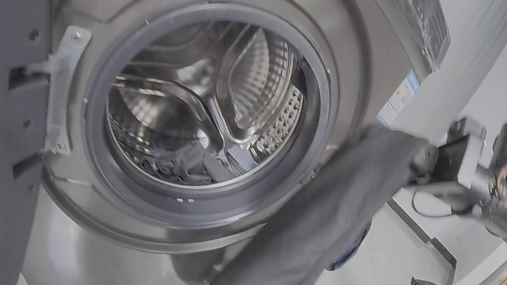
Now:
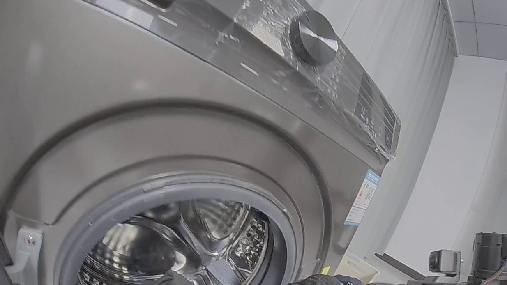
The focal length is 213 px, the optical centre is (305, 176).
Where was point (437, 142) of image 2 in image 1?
[474, 104]
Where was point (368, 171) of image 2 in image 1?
[410, 72]
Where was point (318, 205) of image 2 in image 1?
[358, 84]
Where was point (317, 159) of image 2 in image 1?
[369, 32]
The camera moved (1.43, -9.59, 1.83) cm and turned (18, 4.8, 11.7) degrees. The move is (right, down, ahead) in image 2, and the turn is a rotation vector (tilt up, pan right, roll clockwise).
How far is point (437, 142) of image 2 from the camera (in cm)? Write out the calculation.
Same point in image 1: (474, 104)
Lens distortion: too large to triangulate
Depth by eye ≈ 230.4 cm
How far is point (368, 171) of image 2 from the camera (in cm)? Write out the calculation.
Same point in image 1: (410, 72)
Lens distortion: too large to triangulate
Depth by eye ≈ 37.9 cm
